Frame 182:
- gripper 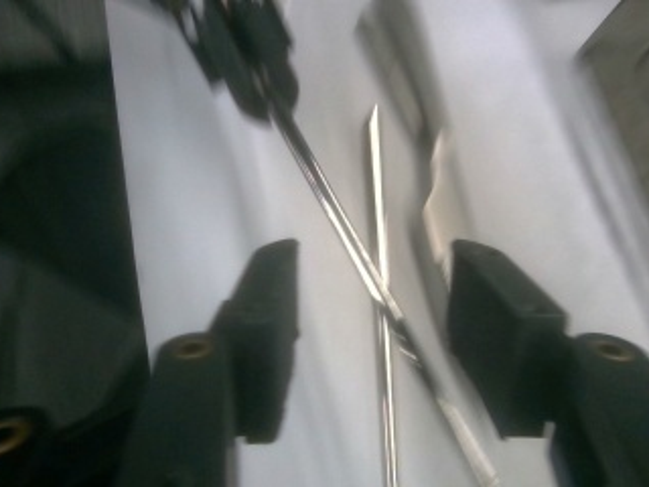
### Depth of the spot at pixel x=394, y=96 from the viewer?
8.9 inches

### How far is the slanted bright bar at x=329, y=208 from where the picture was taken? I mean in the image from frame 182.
8.2 inches

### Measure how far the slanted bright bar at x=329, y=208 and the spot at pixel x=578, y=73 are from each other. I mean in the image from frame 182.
6.3 inches

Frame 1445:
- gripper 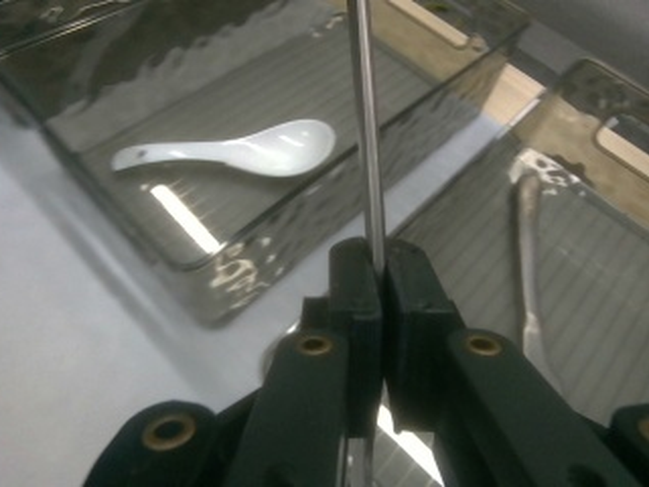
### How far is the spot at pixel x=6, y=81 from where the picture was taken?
7.9 inches

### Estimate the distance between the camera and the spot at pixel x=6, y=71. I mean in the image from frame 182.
13.7 inches

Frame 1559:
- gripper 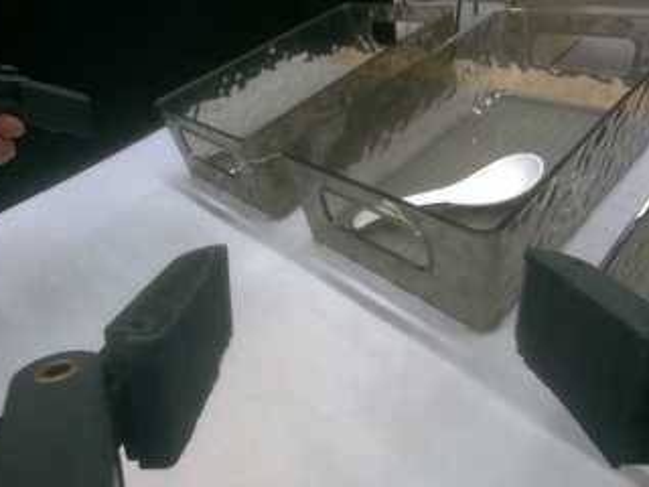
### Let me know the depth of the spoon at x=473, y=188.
12.1 inches

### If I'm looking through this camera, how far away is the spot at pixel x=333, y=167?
12.5 inches

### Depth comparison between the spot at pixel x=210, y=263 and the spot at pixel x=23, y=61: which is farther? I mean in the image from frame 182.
the spot at pixel x=23, y=61

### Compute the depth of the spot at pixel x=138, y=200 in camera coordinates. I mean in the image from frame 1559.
16.9 inches

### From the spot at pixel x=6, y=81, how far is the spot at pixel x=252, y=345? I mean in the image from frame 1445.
6.6 inches

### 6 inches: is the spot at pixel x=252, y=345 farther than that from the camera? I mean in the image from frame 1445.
yes

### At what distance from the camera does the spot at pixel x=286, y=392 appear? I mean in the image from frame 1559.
9.4 inches

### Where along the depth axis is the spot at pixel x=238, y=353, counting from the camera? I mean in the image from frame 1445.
8.9 inches

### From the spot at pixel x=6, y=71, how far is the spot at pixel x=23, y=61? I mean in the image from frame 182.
0.7 inches

